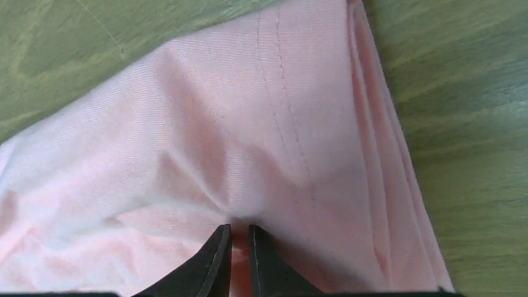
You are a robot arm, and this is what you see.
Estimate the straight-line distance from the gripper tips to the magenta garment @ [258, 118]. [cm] Right now, the magenta garment @ [258, 118] is 5.2 cm from the gripper tips.
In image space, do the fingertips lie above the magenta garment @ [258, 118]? No.
